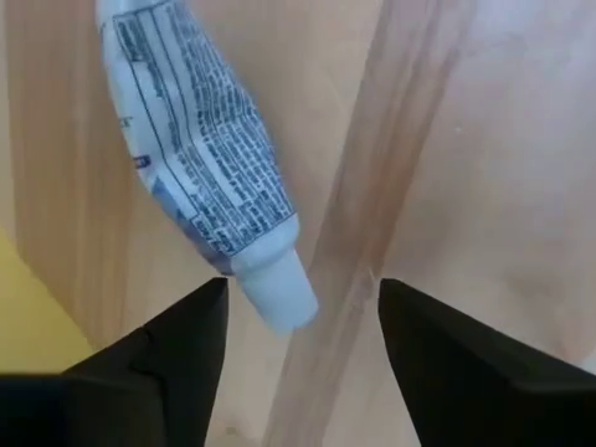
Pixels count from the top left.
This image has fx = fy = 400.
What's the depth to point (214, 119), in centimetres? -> 8.9 cm
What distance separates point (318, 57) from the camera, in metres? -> 0.098 m
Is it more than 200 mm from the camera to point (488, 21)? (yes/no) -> No
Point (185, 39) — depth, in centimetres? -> 8.4 cm
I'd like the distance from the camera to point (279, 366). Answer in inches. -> 5.3 in
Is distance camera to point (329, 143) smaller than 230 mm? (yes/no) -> Yes
